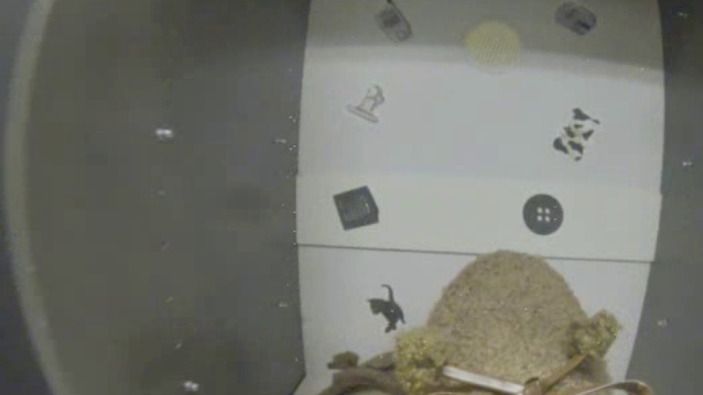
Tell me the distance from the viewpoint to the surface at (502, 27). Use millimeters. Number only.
380
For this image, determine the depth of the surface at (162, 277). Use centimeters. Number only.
22.4
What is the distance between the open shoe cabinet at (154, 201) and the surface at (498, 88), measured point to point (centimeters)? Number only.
31.5
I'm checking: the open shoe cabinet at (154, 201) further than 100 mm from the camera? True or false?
True
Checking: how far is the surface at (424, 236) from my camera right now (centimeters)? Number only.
40.2
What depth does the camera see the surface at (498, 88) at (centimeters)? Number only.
38.3
